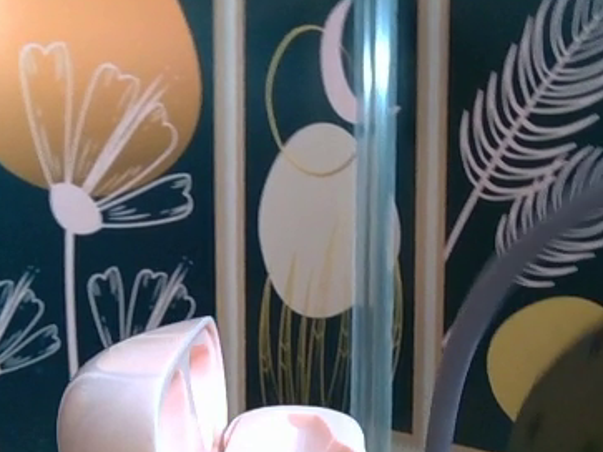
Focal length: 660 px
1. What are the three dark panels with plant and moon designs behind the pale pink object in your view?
Framed decorative wall art
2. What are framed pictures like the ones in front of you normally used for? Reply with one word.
Decoration
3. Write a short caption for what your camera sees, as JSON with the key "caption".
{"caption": "A pale pink object in front of three dark botanical art panels"}
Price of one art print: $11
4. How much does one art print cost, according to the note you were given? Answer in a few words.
$11
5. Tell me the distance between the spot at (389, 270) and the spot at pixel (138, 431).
About 0.857 m
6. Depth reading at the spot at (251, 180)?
About 0.765 m
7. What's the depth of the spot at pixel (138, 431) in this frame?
About 0.066 m
